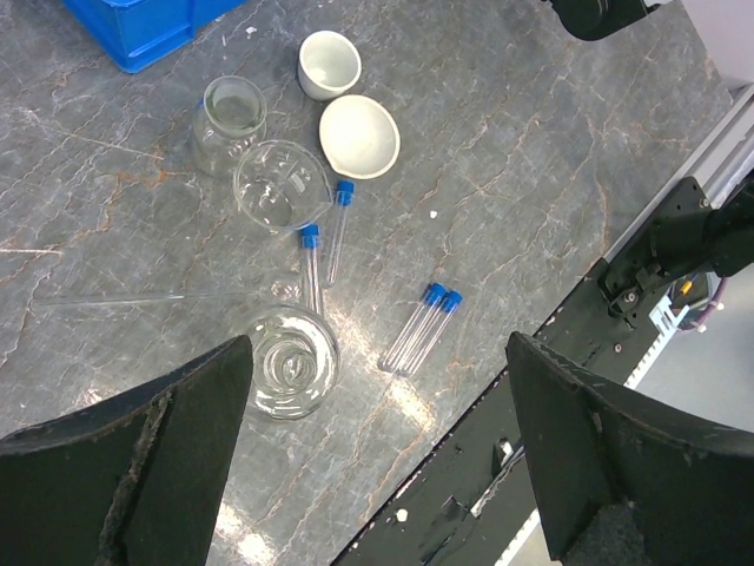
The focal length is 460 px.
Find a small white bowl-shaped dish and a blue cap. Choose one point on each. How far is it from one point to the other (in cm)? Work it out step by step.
Small white bowl-shaped dish: pixel (359, 136), depth ≈ 36.3 cm
Blue cap: pixel (344, 193), depth ≈ 36.3 cm
Difference across the image ≈ 4.7 cm
Depth difference = 36.3 - 36.3 = 0.0 cm
Straight-line distance = sqrt(difference across the image^2 + depth difference^2) = sqrt(4.7^2 + 0.0^2) = 4.7 cm
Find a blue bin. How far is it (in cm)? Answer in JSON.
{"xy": [137, 30], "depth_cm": 27.9}
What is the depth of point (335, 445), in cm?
35.4
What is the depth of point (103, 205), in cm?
30.3
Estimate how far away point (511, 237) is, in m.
0.434
